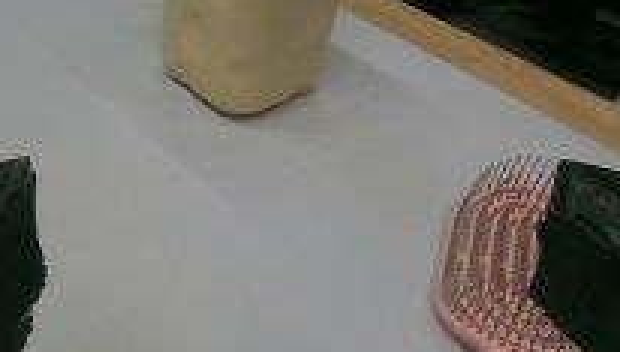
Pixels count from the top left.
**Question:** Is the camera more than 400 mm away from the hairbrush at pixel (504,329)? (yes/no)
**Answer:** No.

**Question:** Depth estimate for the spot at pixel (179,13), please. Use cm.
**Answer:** Approx. 37.0 cm.

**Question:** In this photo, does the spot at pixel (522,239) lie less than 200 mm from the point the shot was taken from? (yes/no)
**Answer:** No.

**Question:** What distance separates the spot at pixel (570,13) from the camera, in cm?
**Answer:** Approx. 187.9 cm.

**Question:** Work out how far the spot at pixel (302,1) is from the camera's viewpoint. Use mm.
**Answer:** Approx. 357 mm.

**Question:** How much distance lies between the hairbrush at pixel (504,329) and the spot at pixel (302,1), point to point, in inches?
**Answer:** Approx. 7.6 in.

